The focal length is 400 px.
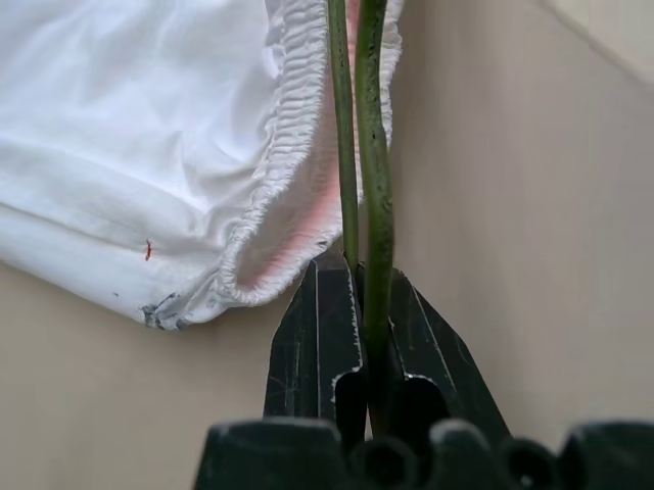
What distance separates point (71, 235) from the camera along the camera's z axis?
0.588 ft

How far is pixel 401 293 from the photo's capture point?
7.3cm

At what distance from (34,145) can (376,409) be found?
0.215 m

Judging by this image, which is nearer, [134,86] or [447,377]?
[447,377]

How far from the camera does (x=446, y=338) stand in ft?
0.214

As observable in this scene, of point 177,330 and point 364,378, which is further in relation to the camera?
point 177,330

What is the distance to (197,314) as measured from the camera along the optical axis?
157 mm

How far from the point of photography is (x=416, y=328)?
6.6 centimetres

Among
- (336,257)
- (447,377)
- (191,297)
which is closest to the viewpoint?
(447,377)

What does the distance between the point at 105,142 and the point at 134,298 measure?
82 millimetres

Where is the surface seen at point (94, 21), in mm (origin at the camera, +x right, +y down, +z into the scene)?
(-129, -125, 227)

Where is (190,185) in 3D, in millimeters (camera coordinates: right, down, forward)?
(-59, -26, 180)

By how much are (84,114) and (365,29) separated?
195 mm

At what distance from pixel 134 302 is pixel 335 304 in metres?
0.127

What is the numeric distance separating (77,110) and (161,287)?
111 mm

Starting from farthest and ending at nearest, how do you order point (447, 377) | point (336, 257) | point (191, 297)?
point (191, 297) → point (336, 257) → point (447, 377)

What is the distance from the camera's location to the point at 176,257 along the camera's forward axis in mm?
172

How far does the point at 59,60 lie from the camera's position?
0.219 m

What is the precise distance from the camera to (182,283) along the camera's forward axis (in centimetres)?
16.6

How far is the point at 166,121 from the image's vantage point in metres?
0.196

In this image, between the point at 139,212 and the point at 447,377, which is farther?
the point at 139,212

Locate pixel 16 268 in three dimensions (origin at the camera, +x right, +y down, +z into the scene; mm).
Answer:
(-136, 12, 177)

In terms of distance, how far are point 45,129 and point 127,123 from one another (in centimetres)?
4.4
